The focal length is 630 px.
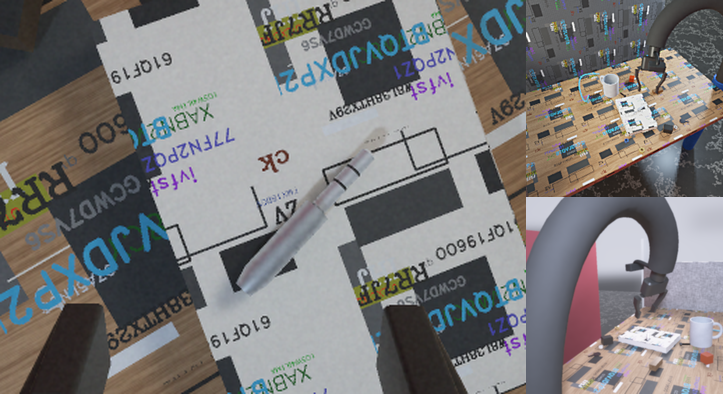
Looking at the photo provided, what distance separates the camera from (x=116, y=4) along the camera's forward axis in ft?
0.842

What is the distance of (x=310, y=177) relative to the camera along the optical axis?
24.7 cm

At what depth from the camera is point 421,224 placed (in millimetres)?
252

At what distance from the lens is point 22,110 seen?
0.252m

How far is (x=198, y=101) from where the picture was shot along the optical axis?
24.1 cm

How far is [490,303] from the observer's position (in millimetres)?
255

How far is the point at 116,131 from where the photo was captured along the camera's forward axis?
0.842ft

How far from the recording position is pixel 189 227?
24.1 cm

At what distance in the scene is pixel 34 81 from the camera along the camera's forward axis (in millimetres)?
253
